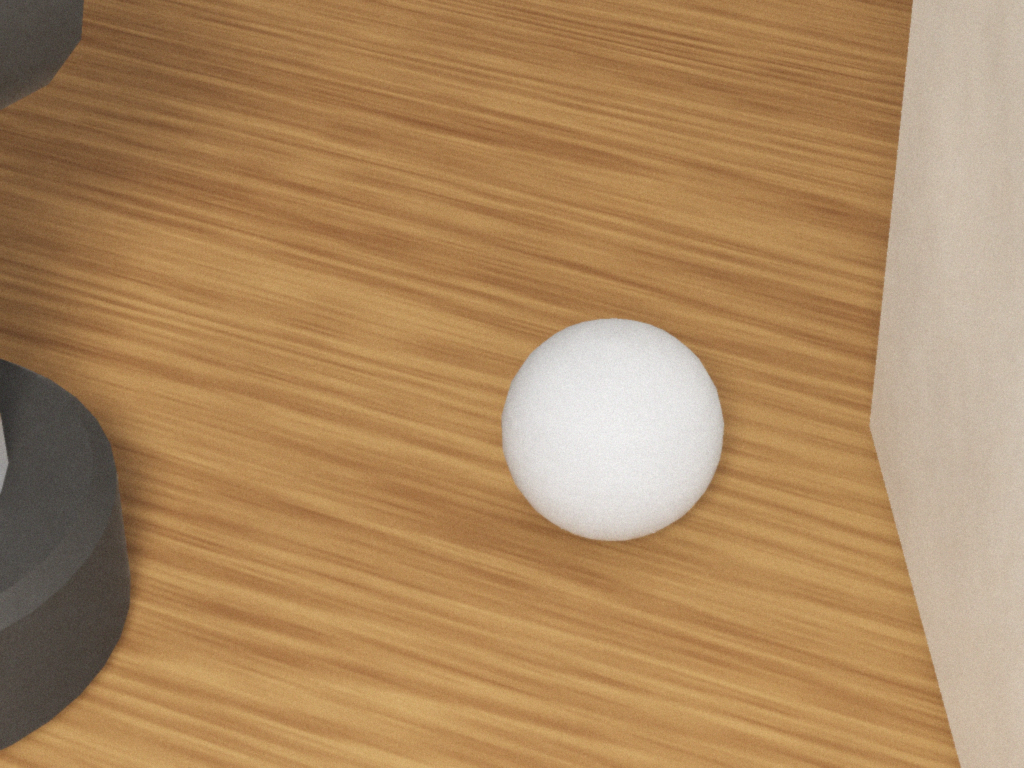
**Before I pick it up, is the ball wider than 3 inches? Write 1 for yes and 0 for no.**
0

